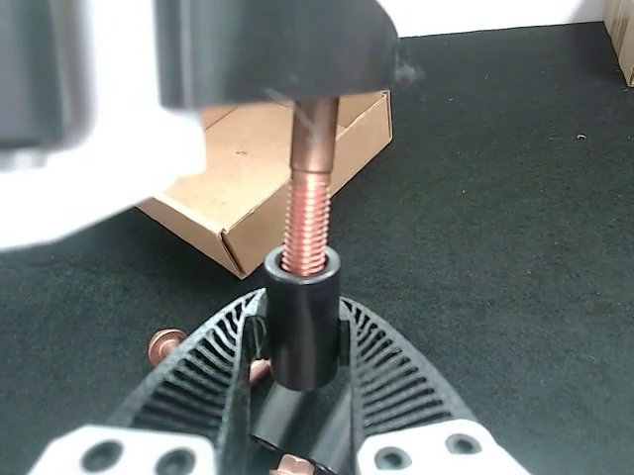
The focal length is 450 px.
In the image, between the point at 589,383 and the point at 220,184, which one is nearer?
the point at 589,383

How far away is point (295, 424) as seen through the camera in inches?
8.05

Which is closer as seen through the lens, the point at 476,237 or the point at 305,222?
the point at 305,222

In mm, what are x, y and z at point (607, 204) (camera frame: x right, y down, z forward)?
(172, -15, 263)

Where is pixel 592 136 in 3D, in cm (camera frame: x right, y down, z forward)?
(19.0, -6.4, 30.6)

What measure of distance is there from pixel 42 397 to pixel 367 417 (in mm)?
242

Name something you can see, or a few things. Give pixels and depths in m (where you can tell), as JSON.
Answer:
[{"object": "black sleeve", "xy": [302, 337], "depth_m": 0.112}, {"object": "loose bolt", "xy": [163, 346]}]

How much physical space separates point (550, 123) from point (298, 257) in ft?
0.964

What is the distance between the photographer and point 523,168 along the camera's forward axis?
0.298 meters

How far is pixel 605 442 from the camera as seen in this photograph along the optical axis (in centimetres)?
17.9

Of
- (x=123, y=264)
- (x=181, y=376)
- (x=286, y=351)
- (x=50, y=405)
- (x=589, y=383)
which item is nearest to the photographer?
(x=181, y=376)

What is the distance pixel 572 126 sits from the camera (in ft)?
1.040

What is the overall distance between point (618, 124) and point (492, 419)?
0.762 feet

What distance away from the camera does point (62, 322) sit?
0.292 metres

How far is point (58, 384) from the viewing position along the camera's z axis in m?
0.257

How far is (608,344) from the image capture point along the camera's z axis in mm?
206

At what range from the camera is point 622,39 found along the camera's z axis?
35.0 cm

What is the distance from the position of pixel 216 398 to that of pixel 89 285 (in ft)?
0.848
